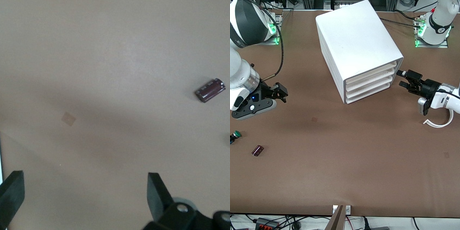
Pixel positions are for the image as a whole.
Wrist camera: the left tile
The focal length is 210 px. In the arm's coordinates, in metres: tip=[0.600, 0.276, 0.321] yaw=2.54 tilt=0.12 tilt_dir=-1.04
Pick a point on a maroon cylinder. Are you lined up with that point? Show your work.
Maroon cylinder: pixel (211, 89)
Spot straight below the gripper: (111, 116)
Offset right in the image ≈ 0.210 m
Offset up in the image ≈ 0.060 m
Image right, in the arm's axes = (cos(yaw), sin(yaw)) = (cos(2.54), sin(2.54)) = (-0.824, 0.566)
Image up, in the arm's axes = (-sin(yaw), cos(yaw)) = (-0.566, -0.824)
Move = offset right · image right + offset up · image up = 0.210 · (-0.824, 0.566) + 0.060 · (-0.566, -0.824) = (-0.207, 0.069) m
Target = tip + move = (0.600, 0.276) + (-0.207, 0.069) = (0.393, 0.345) m
Length of the move = √((-0.207)² + 0.069²) = 0.218 m
Lined up (within 0.02 m)? 0.218 ≥ 0.02, so no
